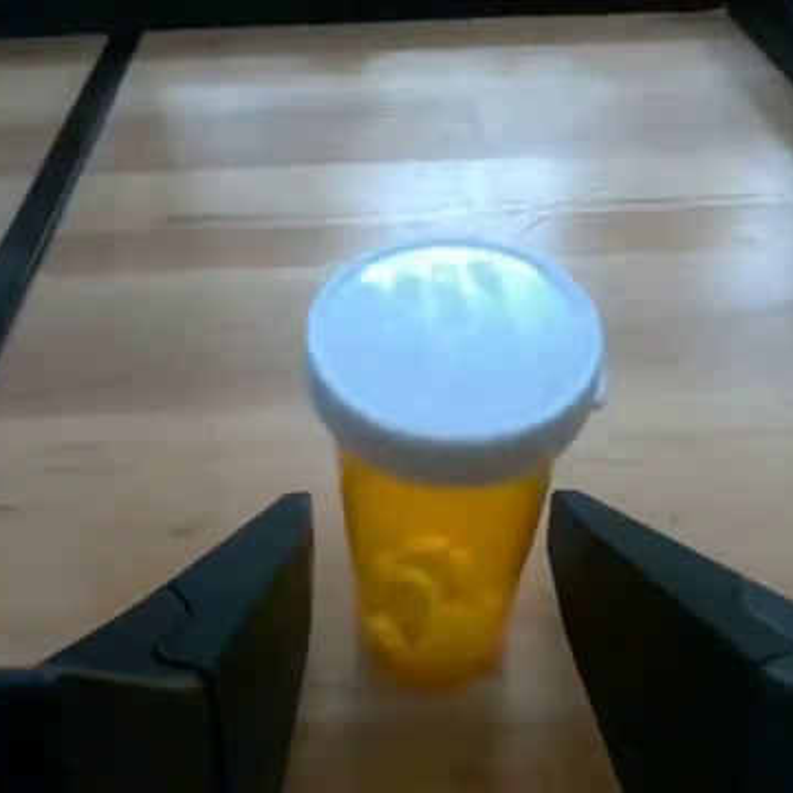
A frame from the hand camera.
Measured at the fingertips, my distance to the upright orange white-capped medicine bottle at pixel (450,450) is 0.05 meters.
